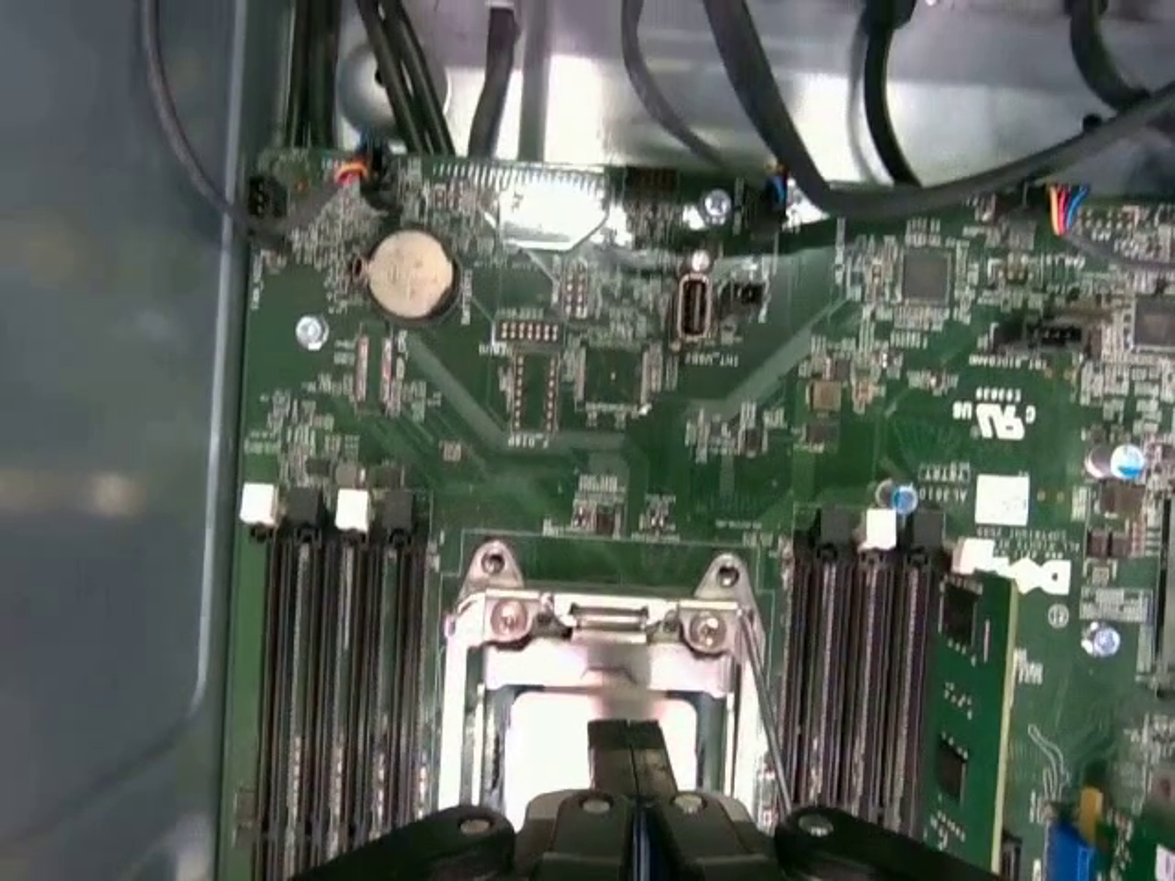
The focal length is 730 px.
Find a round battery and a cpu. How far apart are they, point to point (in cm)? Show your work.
Round battery: pixel (408, 274), depth ≈ 16.7 cm
Cpu: pixel (551, 742), depth ≈ 16.6 cm
Offset across the image ≈ 11.2 cm
Depth offset = 16.7 - 16.6 = 0.1 cm
Distance = √(offset across the image² + depth offset²) = √(11.2² + 0.1²) = 11.2 cm
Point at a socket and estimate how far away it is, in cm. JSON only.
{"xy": [588, 624], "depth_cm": 16.8}
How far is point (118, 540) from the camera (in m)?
0.134
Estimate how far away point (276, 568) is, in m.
0.170
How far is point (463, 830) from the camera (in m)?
0.097
